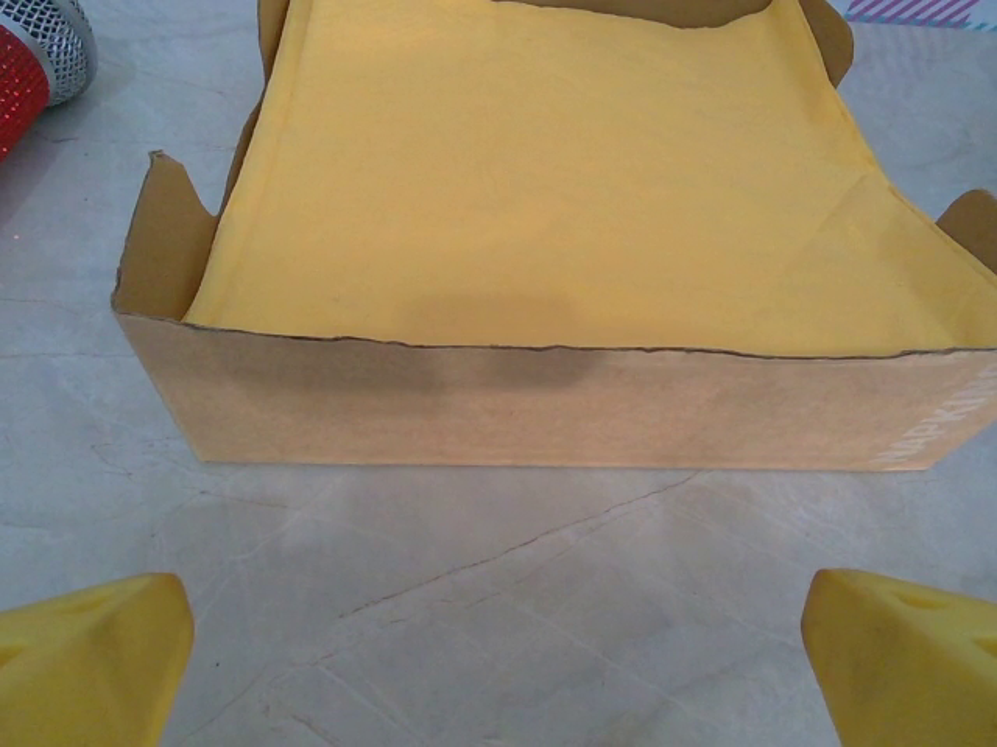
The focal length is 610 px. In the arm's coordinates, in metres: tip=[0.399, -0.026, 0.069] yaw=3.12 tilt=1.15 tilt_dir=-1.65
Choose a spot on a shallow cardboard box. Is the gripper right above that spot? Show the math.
Shallow cardboard box: pixel (251, 397)
Where the gripper would land: (468, 687)
Offset right in the picture ≈ -0.050 m
Offset up in the picture ≈ 0.048 m
Picture right, in the arm's axes = (cos(yaw), sin(yaw)) = (cos(3.12), sin(3.12)) = (-1.000, 0.022)
Picture up, in the arm's axes = (-sin(yaw), cos(yaw)) = (-0.022, -1.000)
Move = offset right × picture right + offset up × picture up = -0.050 × (-1.000, 0.022) + 0.048 × (-0.022, -1.000) = (0.049, -0.049) m
Target = tip + move = (0.399, -0.026) + (0.049, -0.049) = (0.448, -0.075) m
Length of the move = √(0.049² + (-0.049)²) = 0.069 m
Lined up (within 0.02 m)? 0.069 ≥ 0.02, so no
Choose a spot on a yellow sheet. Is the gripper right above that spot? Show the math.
Yellow sheet: pixel (475, 171)
Where the gripper would land: (468, 687)
Offset right in the picture ≈ -0.002 m
Offset up in the picture ≈ 0.142 m
Picture right, in the arm's axes = (cos(yaw), sin(yaw)) = (cos(3.12), sin(3.12)) = (-1.000, 0.022)
Picture up, in the arm's axes = (-sin(yaw), cos(yaw)) = (-0.022, -1.000)
Move = offset right × picture right + offset up × picture up = -0.002 × (-1.000, 0.022) + 0.142 × (-0.022, -1.000) = (-0.001, -0.142) m
Target = tip + move = (0.399, -0.026) + (-0.001, -0.142) = (0.398, -0.168) m
Length of the move = √((-0.001)² + (-0.142)²) = 0.142 m
Lined up (within 0.02 m)? 0.142 ≥ 0.02, so no
